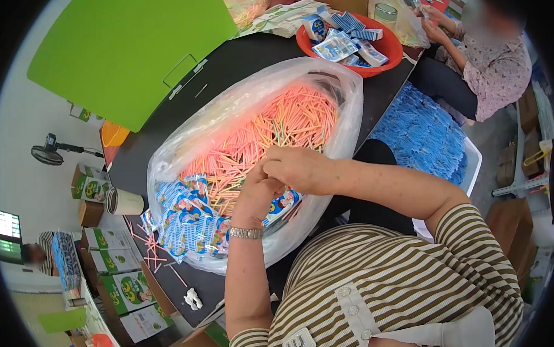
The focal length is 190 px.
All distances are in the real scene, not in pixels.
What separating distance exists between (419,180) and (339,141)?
15.2 centimetres

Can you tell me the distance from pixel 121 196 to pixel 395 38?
3.024ft

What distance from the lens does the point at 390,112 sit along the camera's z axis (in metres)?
0.561

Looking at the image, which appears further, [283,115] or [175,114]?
[175,114]

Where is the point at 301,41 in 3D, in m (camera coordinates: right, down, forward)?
(0.066, -0.356, 0.415)

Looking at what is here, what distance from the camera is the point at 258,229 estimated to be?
31.0 centimetres

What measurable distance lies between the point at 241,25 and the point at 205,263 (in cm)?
86.9

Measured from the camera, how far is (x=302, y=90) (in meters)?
0.451

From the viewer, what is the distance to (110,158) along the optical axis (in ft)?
2.158

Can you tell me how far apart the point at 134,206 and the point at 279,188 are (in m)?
0.504

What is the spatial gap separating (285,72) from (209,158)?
0.941 ft

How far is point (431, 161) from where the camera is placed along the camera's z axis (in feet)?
1.633

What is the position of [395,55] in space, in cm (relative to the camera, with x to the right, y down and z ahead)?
(31.1, -31.4, 35.1)

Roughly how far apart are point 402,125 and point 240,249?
637 mm

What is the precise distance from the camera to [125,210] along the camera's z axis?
1.464 feet

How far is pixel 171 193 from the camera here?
0.452m

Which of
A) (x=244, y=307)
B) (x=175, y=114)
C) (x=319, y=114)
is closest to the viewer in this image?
(x=244, y=307)

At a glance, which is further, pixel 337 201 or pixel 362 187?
pixel 337 201

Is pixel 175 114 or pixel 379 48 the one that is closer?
pixel 379 48

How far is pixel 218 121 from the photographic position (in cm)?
38.1

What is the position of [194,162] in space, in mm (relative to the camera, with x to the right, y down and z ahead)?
(-222, -30, 477)

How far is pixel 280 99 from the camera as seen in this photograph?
0.455m

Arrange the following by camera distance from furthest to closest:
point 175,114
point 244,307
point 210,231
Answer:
1. point 175,114
2. point 210,231
3. point 244,307
